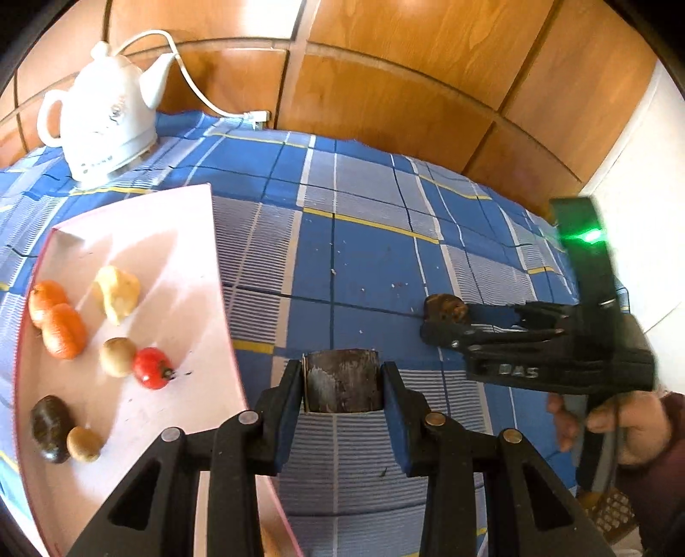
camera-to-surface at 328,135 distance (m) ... 0.412
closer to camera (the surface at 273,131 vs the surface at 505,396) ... surface at 505,396
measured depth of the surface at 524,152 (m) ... 0.406
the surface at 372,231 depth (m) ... 0.276
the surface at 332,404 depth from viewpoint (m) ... 0.098
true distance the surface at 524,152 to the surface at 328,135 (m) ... 0.428
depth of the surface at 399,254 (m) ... 0.269
